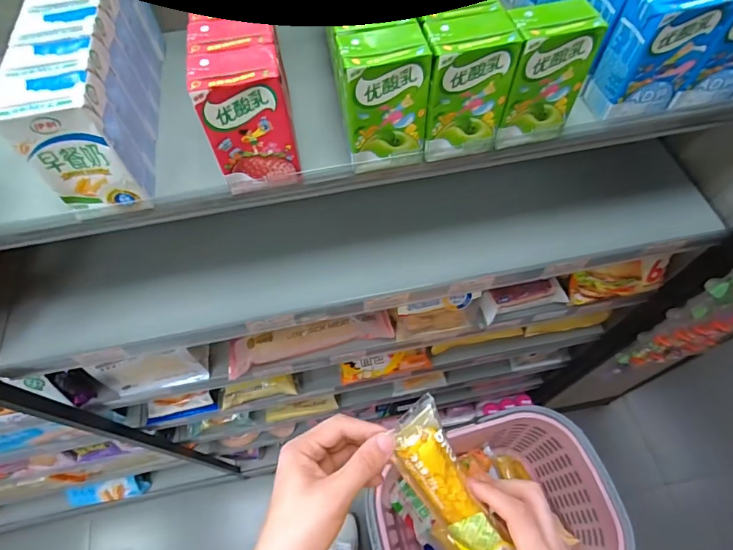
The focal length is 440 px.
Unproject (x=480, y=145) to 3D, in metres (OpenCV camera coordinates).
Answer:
(0.104, -0.118, 0.402)

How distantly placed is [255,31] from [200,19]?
0.159 ft

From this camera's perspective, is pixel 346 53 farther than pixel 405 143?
No

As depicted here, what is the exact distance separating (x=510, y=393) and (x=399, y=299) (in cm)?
90.6

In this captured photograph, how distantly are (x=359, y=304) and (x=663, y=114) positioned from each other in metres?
0.367

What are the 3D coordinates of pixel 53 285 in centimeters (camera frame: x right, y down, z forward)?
(-40.6, 1.4, 57.3)

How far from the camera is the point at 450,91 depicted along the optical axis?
34.7 centimetres

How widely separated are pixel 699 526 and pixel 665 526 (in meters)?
0.106

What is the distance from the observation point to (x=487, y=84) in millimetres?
348

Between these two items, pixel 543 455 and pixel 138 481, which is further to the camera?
pixel 138 481

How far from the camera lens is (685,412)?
160.5cm

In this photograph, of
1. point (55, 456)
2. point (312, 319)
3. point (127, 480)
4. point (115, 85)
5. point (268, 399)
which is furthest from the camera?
point (127, 480)

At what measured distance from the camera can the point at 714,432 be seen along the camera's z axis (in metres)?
1.573

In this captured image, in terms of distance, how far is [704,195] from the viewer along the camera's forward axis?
1.998 ft

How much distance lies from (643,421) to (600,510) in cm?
106.3

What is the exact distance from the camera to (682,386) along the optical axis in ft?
5.246

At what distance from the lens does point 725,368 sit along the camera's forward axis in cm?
155.4

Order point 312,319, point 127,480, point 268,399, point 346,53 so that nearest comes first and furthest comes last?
point 346,53, point 312,319, point 268,399, point 127,480

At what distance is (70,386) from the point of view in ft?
2.107

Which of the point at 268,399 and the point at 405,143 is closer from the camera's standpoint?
the point at 405,143

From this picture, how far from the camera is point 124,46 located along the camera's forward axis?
1.308 feet

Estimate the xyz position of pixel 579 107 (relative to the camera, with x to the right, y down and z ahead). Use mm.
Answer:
(212, -167, 440)

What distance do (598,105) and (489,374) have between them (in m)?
0.762
